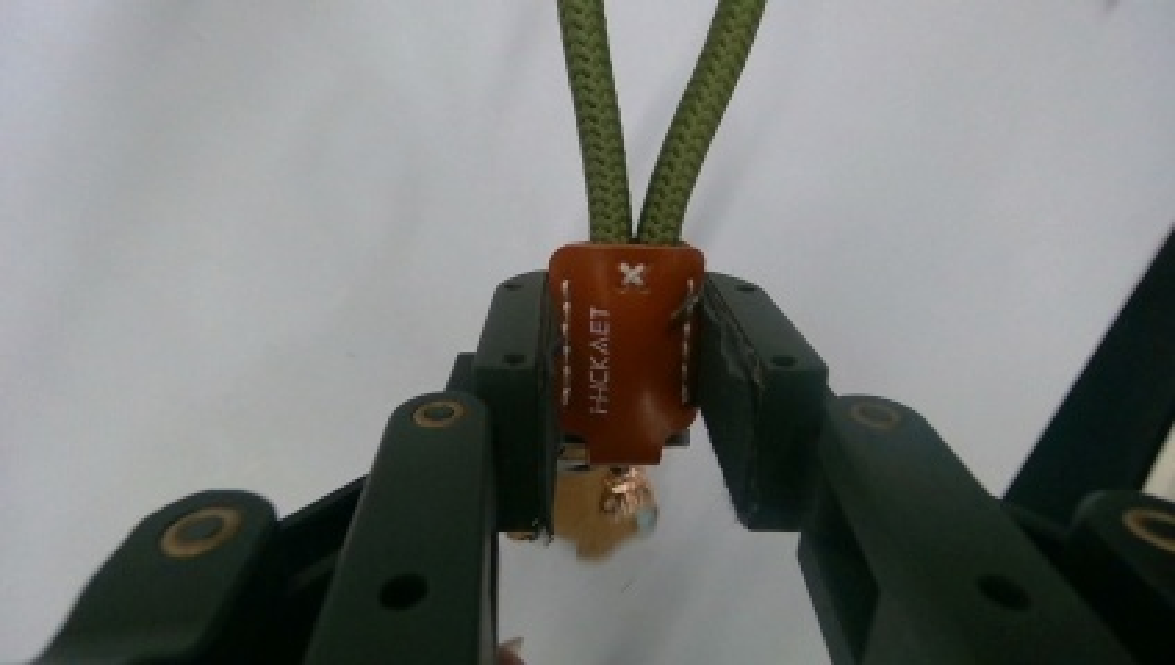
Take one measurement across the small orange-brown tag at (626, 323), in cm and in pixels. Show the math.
Real size: about 3.8 cm
Edges: (626, 245), (626, 464)
Size in the image = 464 - 245 = 219 px
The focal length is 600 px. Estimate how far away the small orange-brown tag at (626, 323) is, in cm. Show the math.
Distance = focal length * real size / size in the image = 600 * 3.8 / 219 = 10.4 cm
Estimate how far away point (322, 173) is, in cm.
16.5
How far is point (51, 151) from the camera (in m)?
0.161
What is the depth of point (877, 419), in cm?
7.6
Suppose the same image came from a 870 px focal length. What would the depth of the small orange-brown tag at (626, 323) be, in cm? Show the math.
Distance = focal length * real size / size in the image = 870 * 3.8 / 219 = 15.1 cm
